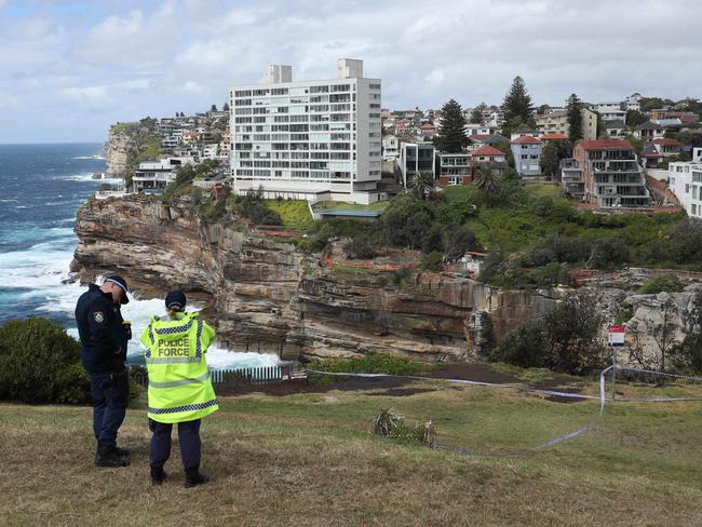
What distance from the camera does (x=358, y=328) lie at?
139 ft

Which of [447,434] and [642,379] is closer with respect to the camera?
[447,434]

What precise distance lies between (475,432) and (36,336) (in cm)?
1118

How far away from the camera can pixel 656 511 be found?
9.37 meters

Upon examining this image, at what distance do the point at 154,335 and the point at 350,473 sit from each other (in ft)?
10.4

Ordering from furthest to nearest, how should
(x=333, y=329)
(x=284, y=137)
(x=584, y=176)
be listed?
(x=284, y=137)
(x=584, y=176)
(x=333, y=329)

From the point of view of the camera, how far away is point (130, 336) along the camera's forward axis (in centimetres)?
957

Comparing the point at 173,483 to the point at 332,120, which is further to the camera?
the point at 332,120

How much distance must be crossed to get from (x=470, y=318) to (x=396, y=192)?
28980 millimetres

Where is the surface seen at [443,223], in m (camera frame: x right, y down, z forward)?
(6.54, -2.87, 52.03)

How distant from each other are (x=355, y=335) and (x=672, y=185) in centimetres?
2721

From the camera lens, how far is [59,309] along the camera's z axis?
184ft

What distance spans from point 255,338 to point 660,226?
2691 cm

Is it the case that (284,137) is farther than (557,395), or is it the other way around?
(284,137)

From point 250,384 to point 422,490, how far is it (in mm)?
15292

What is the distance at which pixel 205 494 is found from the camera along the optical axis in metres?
8.55

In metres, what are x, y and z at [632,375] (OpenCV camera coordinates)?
(10.97, 4.36, 28.64)

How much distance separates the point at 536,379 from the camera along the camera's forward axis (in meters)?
25.1

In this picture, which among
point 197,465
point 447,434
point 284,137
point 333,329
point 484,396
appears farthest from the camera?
point 284,137

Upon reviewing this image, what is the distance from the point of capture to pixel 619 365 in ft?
103

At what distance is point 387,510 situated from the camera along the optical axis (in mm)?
8453

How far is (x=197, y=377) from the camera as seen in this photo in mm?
8609

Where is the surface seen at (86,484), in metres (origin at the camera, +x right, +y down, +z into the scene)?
(-3.18, 2.66, 8.85)
